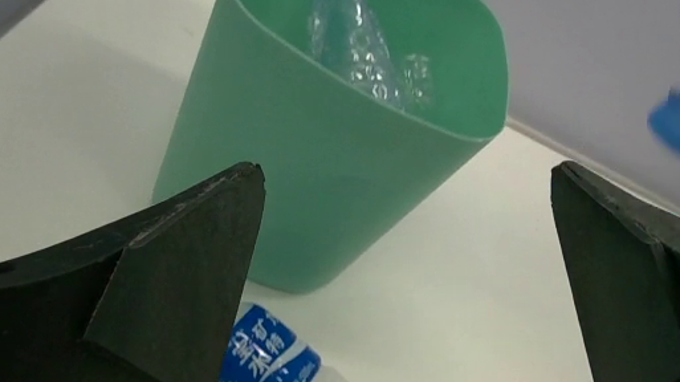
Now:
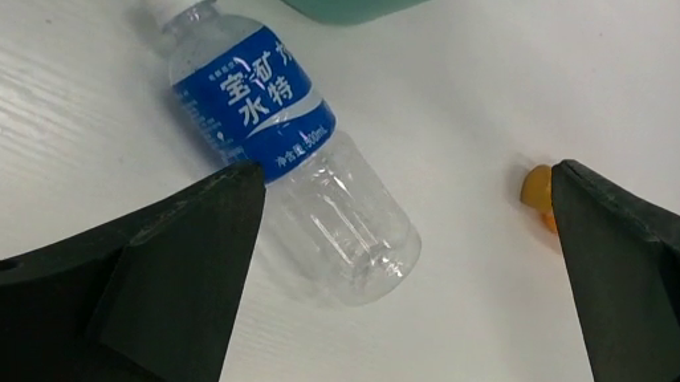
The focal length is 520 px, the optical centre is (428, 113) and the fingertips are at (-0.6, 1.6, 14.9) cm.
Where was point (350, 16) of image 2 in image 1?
[318, 279]
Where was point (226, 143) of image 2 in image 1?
out of view
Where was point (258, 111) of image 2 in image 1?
[262, 363]
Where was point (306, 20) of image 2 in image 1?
[285, 295]
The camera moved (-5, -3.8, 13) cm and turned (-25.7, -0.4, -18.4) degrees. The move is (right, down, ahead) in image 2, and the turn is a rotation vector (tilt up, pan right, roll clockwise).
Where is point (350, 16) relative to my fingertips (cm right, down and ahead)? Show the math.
Same point in image 1: (318, 279)
Lens distortion: small
Corrected for the turn = (318, 279) rotated by (25.7, 0.4, 18.4) degrees = (316, 2)
Parallax in x = 316 − 350 = -34 px
Pixels from centre = 316 − 428 = -112 px
Depth = (focal length × move right − pixels from centre × move ahead) ÷ parallax = (520 × (-5) − (-112) × 13) ÷ (-34) = (-2600 − (-1456)) ÷ (-34) = -1144 ÷ (-34) = 33.6 cm
Right of the camera = (x − centre x) × depth ÷ focal length = (350 − 428) × 33.6 ÷ 520 = -5.0 cm
Down from the camera = (y − centre y) × depth ÷ focal length = (16 − 113) × 33.6 ÷ 520 = -6.3 cm
Offset = (right, down, depth) − fingertips = (-5.0, -6.3, 33.6) − (-0.6, 1.6, 14.9) = (-4.4, -7.9, 18.7) cm
Between the fingers? no
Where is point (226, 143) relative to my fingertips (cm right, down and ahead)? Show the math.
Same point in image 1: out of view, so can't triangulate
Depth ≈ 25.6 cm
Right of the camera = (x − centre x) × depth ÷ focal length = (226 − 428) × 25.6 ÷ 520 = -9.9 cm
Down from the camera = (y − centre y) × depth ÷ focal length = (143 − 113) × 25.6 ÷ 520 = 1.5 cm
Offset = (right, down, depth) − fingertips = (-9.9, 1.5, 25.6) − (-0.6, 1.6, 14.9) = (-9.3, -0.1, 10.7) cm
Between the fingers? no
